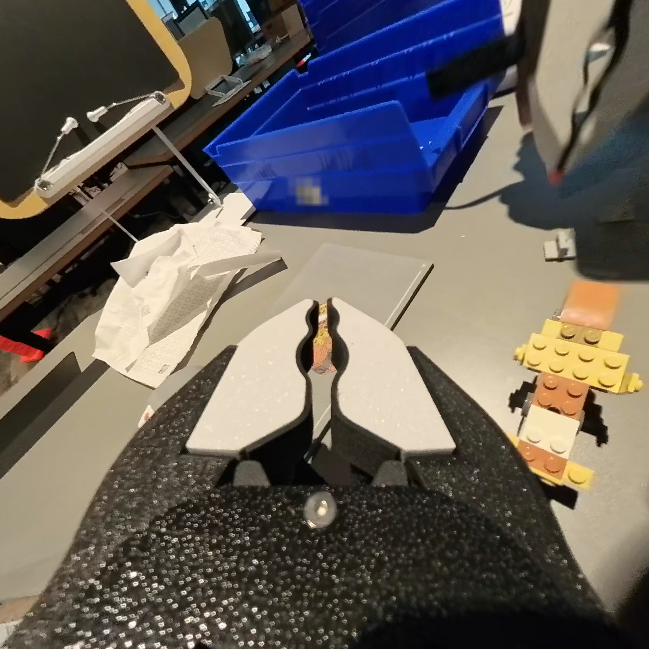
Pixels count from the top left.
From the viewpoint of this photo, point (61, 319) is 2784 mm away.
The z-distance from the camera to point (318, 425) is 185 mm.
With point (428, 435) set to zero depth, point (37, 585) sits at 143 mm.
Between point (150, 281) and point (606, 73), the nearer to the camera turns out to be point (606, 73).
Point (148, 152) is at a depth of 1569 mm.
